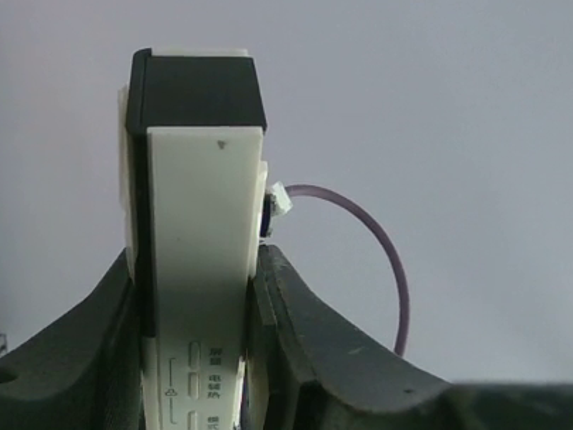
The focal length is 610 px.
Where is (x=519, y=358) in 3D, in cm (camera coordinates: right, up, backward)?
(32.2, -19.9, -91.7)

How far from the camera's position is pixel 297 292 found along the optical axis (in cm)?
12.2

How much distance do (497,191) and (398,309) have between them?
0.686 feet

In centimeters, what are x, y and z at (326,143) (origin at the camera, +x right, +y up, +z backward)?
(5.0, 9.8, -83.8)

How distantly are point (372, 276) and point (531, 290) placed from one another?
0.727 ft

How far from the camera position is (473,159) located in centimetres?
86.4

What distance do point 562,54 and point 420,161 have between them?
23.6cm

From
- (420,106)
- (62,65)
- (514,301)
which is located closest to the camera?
(62,65)

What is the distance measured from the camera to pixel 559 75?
861 millimetres

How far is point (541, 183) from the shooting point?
0.88m

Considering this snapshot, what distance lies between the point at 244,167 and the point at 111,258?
2.537 ft

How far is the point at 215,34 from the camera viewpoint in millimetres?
801

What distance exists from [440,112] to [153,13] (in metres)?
0.41

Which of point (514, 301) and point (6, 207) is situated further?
point (514, 301)

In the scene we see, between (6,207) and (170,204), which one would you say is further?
(6,207)

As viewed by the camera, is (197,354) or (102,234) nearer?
(197,354)

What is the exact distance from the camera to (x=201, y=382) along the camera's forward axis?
0.14 metres

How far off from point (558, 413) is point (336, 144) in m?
0.81

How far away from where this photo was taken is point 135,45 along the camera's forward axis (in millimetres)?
790

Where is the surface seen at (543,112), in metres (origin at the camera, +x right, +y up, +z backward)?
(0.342, 0.140, -0.865)

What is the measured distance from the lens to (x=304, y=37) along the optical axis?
81.5cm

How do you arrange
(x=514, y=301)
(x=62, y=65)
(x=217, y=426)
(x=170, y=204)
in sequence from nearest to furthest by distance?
(x=170, y=204)
(x=217, y=426)
(x=62, y=65)
(x=514, y=301)

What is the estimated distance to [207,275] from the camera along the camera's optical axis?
0.373 feet
